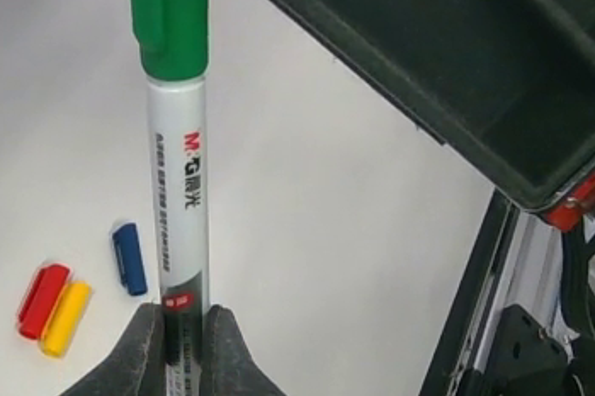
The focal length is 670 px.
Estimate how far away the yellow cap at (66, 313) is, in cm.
36.1
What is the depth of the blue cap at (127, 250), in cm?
39.2
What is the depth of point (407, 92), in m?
0.102
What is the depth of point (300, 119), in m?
0.513
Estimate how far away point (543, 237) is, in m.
0.618
